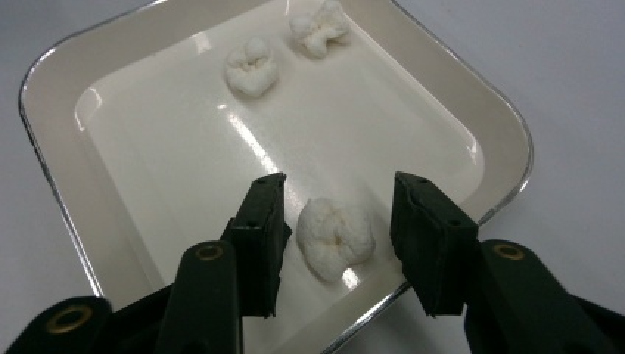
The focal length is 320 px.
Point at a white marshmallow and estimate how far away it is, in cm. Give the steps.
Pixel: (335, 235)
Edges: (310, 199), (355, 263)
Apparent span = √((355 − 310)² + (263 − 199)²) = 78 px
True span ≈ 2.6 cm
Depth = focal length × true span / apparent span = 320 × 2.6 / 78 = 10.7 cm
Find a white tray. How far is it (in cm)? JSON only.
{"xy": [156, 143], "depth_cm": 12.7}
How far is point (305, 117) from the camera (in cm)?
13.4
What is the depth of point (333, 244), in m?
0.10
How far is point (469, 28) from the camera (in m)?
0.16
